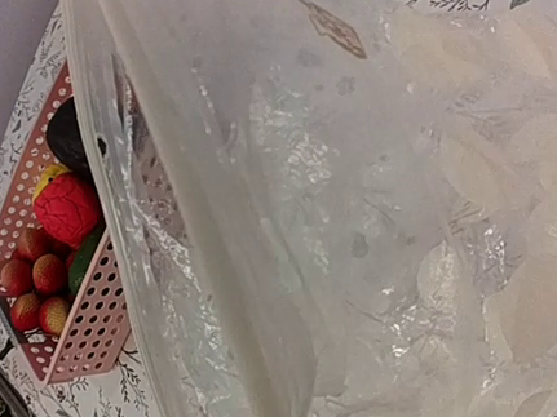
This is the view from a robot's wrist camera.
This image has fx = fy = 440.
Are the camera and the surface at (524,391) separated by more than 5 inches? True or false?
true
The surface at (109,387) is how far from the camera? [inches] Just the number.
15.9
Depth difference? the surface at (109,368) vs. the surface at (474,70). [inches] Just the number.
5.2
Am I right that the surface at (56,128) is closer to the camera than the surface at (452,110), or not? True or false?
false
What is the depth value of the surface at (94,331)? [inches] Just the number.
14.1
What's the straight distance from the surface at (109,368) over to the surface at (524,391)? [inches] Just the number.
14.7
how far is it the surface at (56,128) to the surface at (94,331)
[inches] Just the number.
7.3
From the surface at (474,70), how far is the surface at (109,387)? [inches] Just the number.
17.2
